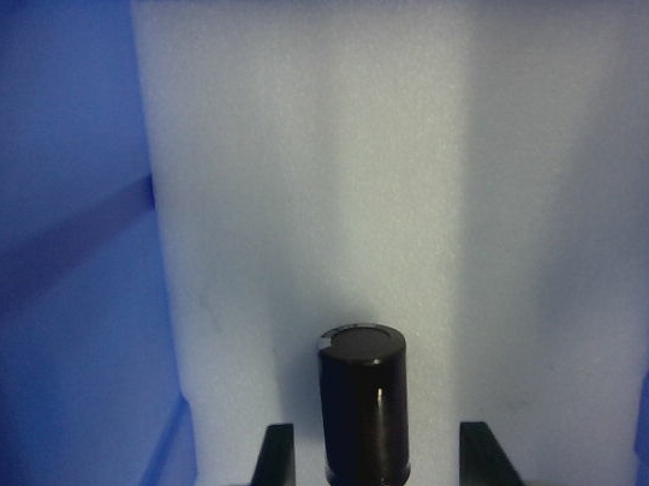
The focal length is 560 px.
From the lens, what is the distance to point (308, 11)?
0.18m

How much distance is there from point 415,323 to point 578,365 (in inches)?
2.76

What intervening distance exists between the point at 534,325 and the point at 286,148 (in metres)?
0.12

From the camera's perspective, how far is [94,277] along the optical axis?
15.4cm

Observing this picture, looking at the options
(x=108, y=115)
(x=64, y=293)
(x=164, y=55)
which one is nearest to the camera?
(x=64, y=293)

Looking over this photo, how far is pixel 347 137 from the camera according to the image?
0.20 metres

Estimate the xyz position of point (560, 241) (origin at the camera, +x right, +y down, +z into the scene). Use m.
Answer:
(0.089, 0.000, 0.207)

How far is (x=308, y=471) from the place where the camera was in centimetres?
23.2

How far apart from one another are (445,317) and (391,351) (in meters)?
0.04

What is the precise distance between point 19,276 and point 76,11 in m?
0.07

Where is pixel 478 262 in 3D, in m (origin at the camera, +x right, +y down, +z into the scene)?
(0.059, 0.007, 0.209)

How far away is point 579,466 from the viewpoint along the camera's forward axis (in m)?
0.23

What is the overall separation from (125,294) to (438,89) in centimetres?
12.4

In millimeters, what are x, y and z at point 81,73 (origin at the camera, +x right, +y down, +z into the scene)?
(-64, -45, 149)

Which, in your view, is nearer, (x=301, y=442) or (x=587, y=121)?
(x=587, y=121)

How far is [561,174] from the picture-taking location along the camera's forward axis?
20.0 cm

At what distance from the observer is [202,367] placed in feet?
0.72

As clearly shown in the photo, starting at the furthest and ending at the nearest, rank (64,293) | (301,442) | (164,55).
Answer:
(301,442), (164,55), (64,293)

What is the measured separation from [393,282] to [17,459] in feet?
0.44

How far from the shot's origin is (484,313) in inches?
8.46

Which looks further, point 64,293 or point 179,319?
point 179,319

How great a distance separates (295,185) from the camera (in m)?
0.20

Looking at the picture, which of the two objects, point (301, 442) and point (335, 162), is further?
point (301, 442)
